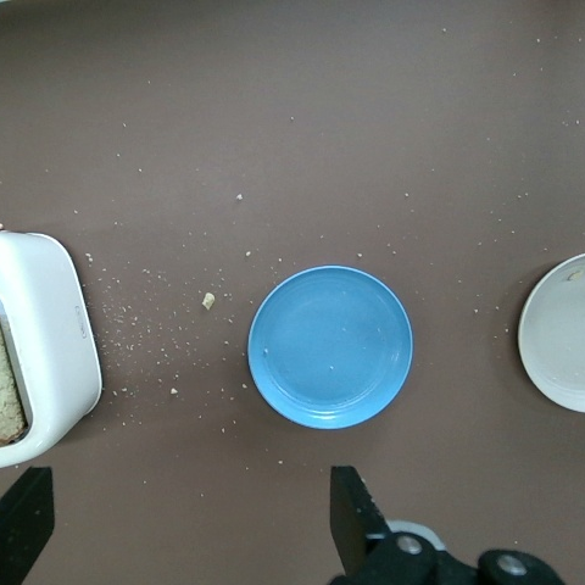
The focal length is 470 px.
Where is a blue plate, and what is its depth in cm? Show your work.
Location: (332, 329)
Endpoints: (249, 347), (412, 347)
Size in the image = 412 - 249 = 163 px
Physical size ≈ 19.6 cm
Depth = focal length × physical size / size in the image = 470 × 19.6 / 163 = 56.5 cm
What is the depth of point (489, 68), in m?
0.560
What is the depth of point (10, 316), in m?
0.423
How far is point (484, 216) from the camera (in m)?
0.573
